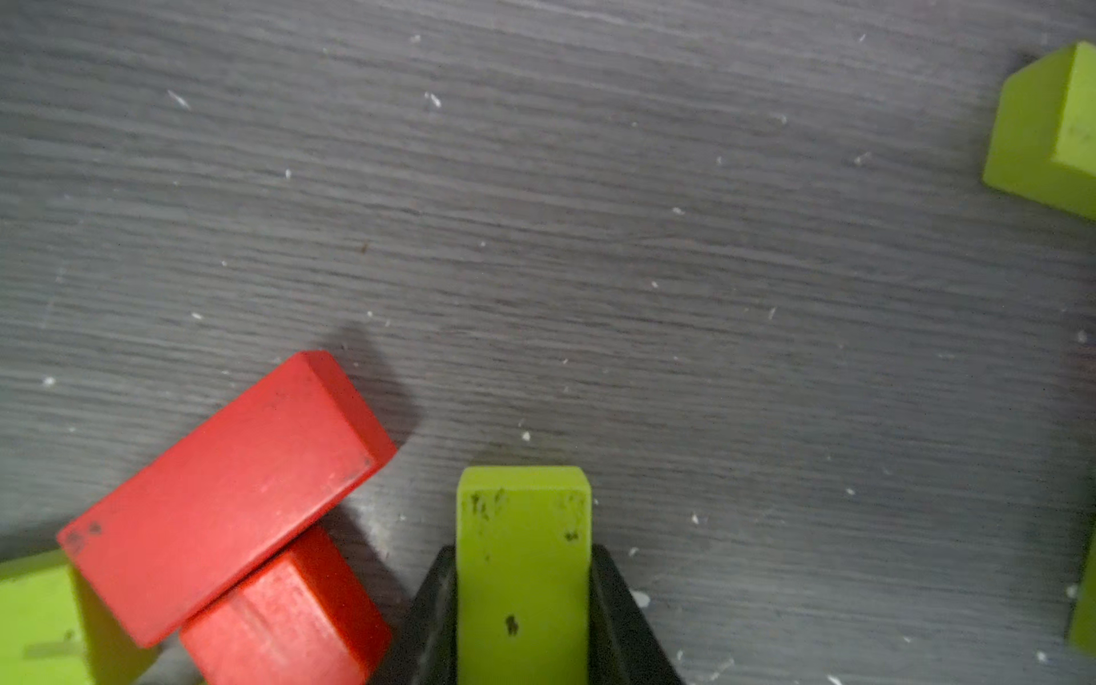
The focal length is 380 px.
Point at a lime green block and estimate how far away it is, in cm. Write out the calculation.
Location: (523, 507)
Opposite edges: (457, 575), (588, 575)
Apparent size = 588 − 457 = 131 px
True size ≈ 2.8 cm
Depth = focal length × true size / apparent size = 380 × 2.8 / 131 = 8.1 cm
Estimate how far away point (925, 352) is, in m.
0.102
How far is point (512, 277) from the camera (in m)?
0.096
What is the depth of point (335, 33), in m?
0.094
